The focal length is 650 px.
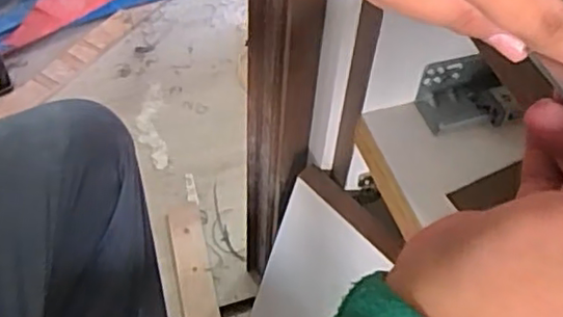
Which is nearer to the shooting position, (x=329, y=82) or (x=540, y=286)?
(x=540, y=286)

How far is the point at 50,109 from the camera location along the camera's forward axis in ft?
2.185

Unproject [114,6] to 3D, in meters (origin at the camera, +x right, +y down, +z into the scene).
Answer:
(-0.348, -0.317, 1.343)

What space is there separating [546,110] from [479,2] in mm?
64

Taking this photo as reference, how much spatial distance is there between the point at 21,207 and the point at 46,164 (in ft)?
0.177

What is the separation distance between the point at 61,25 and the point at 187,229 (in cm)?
54.7

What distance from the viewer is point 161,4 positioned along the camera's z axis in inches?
54.70

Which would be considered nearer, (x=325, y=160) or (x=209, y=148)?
(x=325, y=160)

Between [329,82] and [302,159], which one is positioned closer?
[329,82]

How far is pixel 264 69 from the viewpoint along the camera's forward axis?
0.658 m

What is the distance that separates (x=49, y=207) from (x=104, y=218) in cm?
6.1

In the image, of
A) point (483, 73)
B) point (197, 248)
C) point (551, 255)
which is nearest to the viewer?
point (551, 255)

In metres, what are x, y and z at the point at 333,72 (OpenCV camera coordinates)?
(0.046, -0.077, 0.571)

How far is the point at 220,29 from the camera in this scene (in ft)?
4.499

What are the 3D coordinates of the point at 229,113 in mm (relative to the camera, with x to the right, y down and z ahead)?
(-99, -85, 1219)

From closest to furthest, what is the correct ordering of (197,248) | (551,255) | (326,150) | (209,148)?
(551,255)
(326,150)
(197,248)
(209,148)

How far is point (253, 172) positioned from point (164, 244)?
283 millimetres

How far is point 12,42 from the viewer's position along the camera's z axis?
4.141 ft

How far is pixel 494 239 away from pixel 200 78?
1094 mm

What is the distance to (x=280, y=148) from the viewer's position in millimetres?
711

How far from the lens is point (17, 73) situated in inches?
49.46

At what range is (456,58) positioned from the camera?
0.541m

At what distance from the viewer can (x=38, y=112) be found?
0.659m
